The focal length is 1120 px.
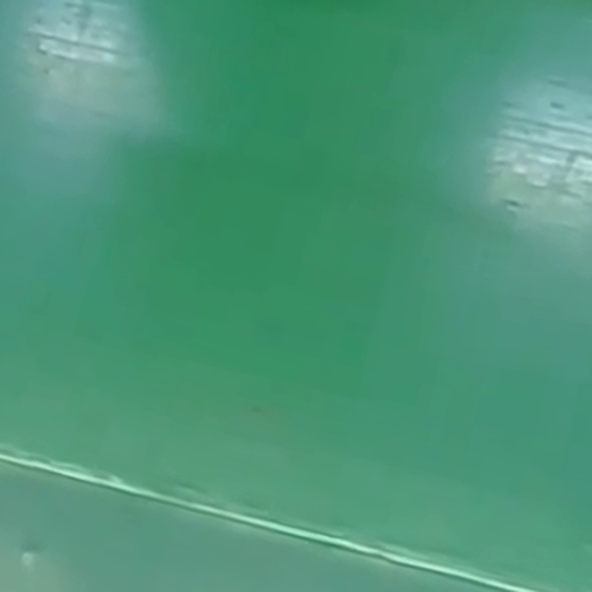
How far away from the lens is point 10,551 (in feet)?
1.278

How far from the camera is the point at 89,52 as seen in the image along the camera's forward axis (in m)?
0.708

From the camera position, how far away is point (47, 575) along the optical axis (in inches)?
15.28

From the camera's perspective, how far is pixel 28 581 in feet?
1.267

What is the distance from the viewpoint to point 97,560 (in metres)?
0.392

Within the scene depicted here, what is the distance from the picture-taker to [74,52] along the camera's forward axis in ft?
2.319
